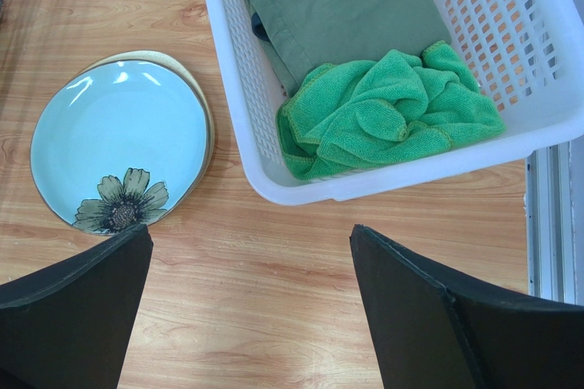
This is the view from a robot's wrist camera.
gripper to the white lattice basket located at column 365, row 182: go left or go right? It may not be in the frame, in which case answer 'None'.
Right
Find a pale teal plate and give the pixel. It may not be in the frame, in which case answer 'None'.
column 118, row 138
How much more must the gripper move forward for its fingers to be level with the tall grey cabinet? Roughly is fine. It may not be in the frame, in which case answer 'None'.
None
